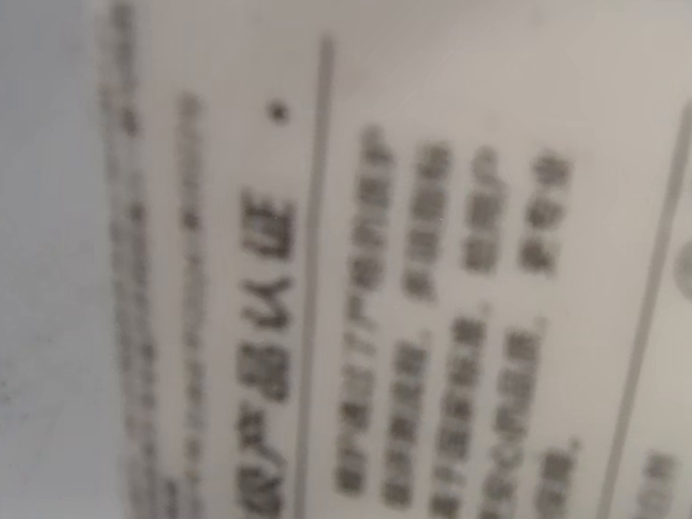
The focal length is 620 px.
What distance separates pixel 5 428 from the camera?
143 mm

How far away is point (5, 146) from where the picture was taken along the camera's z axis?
0.417 feet

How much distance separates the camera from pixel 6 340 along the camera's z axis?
0.452 feet

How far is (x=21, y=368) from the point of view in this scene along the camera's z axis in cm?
13.8
